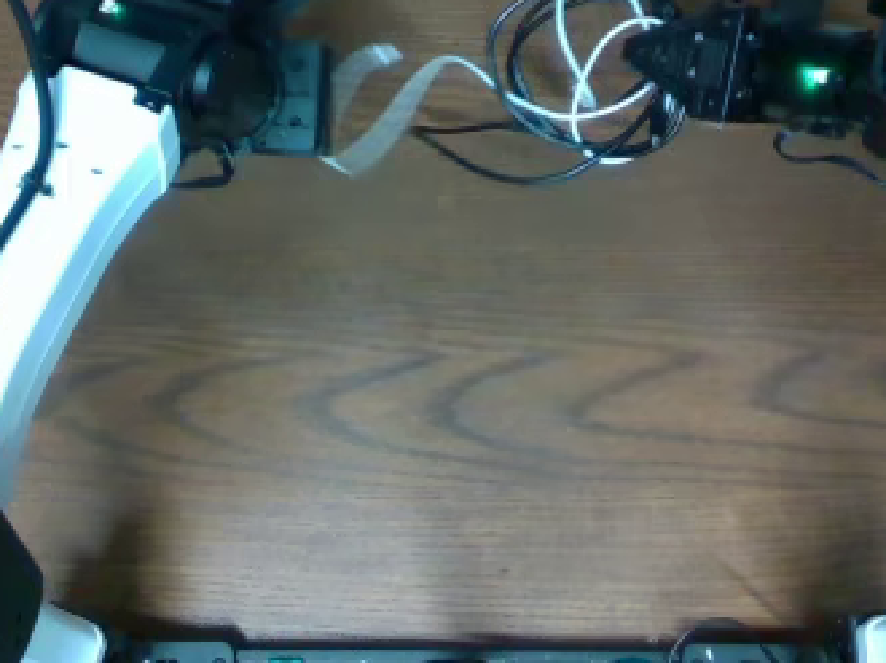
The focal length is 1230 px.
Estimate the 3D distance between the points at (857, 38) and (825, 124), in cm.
5.0
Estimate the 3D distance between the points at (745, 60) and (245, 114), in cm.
28.1
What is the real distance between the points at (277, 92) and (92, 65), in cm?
19.3
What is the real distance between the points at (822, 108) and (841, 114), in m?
0.011
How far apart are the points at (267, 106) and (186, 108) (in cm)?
14.8
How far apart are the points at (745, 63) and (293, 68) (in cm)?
25.4
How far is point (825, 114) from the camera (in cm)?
67.5
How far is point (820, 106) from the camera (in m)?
0.675
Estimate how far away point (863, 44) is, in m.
0.665
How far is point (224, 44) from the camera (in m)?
0.539
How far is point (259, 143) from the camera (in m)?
0.701
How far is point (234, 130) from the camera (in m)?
0.665
